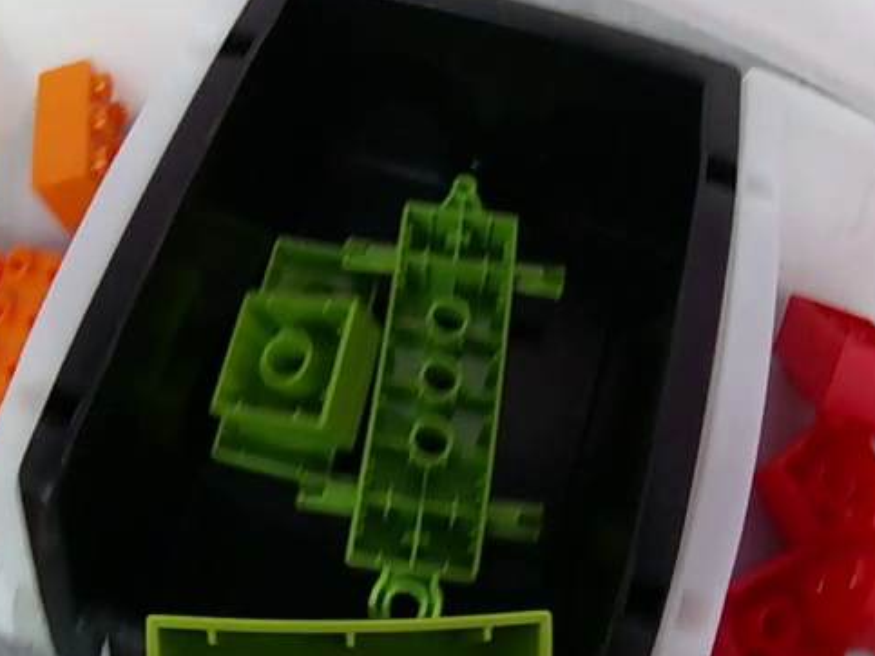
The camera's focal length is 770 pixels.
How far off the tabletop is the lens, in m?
0.208m
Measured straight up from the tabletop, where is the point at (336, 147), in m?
0.018m
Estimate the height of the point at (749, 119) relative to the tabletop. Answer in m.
0.078m
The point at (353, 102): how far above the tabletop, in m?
0.040m
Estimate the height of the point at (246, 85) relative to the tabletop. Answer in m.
0.078m
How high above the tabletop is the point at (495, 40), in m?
0.073m
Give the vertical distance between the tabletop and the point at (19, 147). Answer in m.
0.000m
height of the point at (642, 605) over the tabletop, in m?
0.079m
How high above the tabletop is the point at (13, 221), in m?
0.000m
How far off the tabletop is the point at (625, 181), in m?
0.042m
